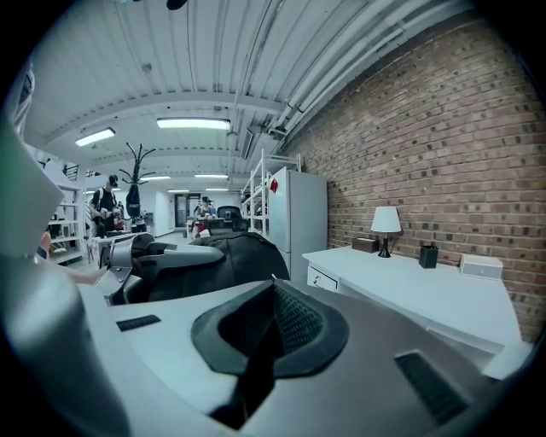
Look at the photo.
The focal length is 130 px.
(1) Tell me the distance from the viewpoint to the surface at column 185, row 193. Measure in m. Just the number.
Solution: 4.06
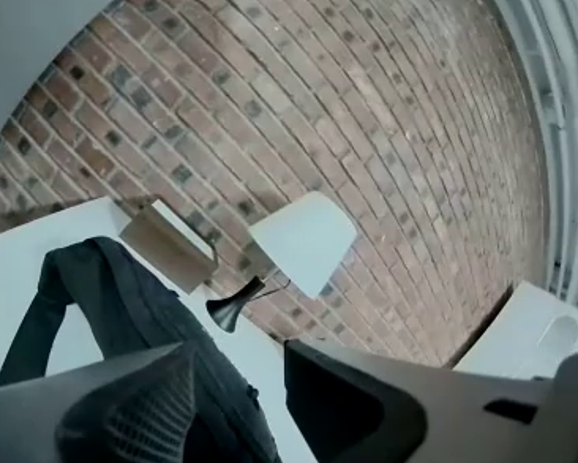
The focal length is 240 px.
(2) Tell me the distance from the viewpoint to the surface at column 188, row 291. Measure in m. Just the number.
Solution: 0.48
